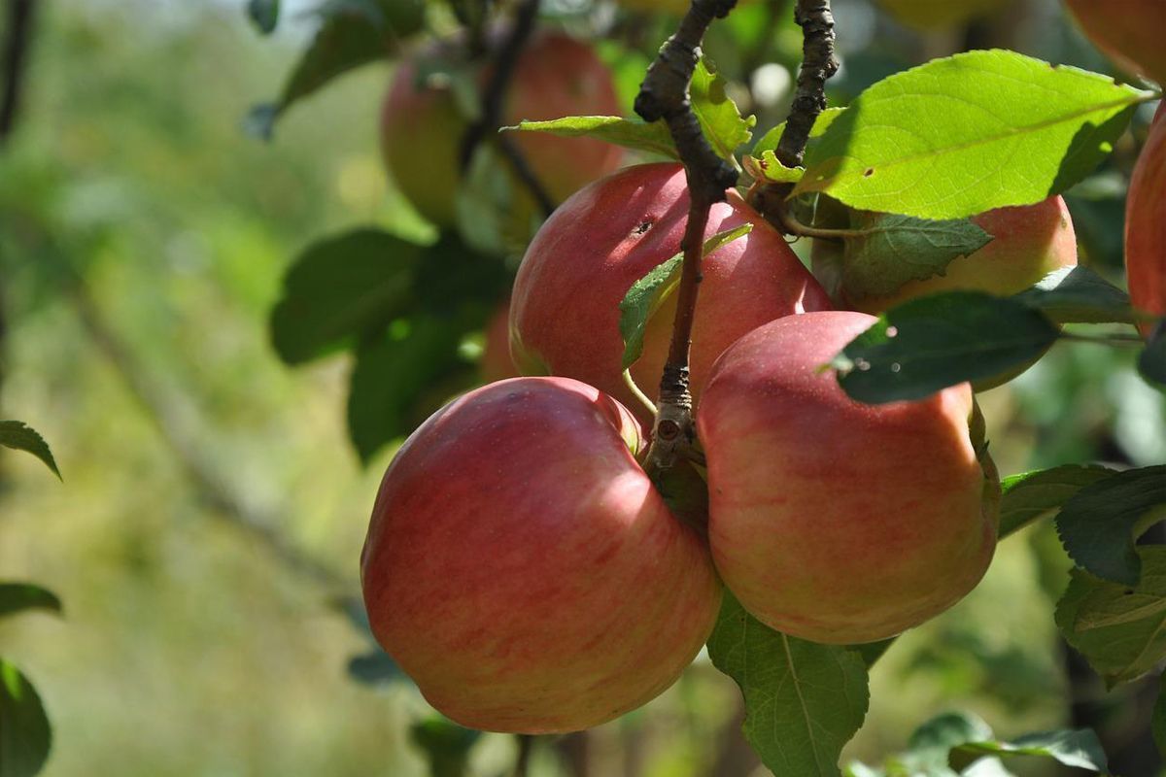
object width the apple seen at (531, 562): 73 millimetres.
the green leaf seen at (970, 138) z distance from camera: 416 millimetres.
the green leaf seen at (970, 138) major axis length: 77 millimetres.
